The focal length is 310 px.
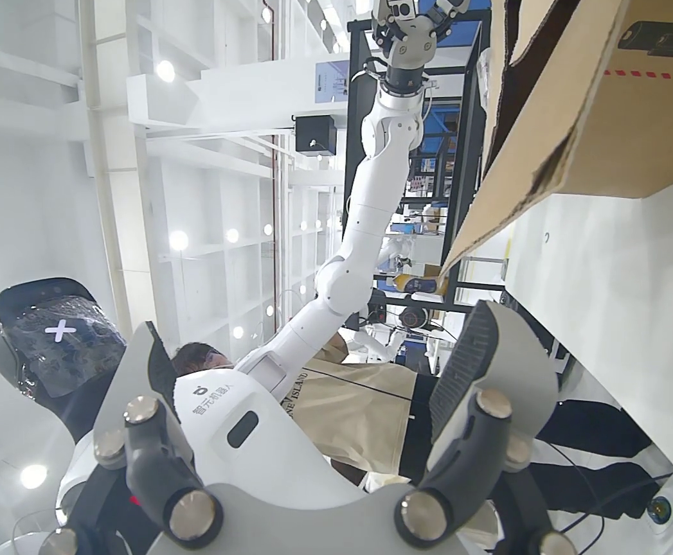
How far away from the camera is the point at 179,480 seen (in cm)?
6.0

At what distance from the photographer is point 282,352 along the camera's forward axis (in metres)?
0.62

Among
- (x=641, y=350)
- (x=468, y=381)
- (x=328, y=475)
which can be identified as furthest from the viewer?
(x=328, y=475)

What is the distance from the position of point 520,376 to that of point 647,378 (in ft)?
1.04

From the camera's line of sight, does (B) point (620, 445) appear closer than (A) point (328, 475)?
No

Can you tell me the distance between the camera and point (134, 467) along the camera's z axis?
62mm

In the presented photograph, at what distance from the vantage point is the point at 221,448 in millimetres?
365

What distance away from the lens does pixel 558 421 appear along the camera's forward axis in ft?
3.07

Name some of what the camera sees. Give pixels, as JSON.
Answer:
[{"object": "box", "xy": [628, 110]}]

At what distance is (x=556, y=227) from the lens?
1.666 ft

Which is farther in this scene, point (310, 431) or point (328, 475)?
point (310, 431)

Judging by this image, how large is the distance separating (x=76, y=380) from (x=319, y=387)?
72.2cm

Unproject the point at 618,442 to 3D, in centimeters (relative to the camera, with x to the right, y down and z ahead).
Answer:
(87.0, 51.1, 91.3)

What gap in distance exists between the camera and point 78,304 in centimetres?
48.5

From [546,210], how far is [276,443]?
58.9cm

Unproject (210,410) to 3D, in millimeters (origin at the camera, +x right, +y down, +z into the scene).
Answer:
(-171, 183, 400)

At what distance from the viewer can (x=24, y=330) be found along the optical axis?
0.41 metres

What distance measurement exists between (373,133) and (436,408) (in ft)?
1.77
